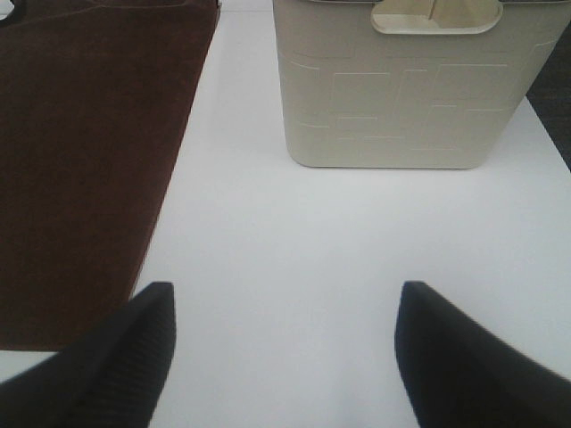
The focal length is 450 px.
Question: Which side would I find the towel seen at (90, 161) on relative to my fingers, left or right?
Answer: left

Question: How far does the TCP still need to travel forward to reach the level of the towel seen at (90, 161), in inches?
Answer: 14.2 in

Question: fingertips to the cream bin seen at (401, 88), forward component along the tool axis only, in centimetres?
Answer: 27.9 cm

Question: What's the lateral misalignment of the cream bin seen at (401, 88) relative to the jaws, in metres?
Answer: right by 0.103 m

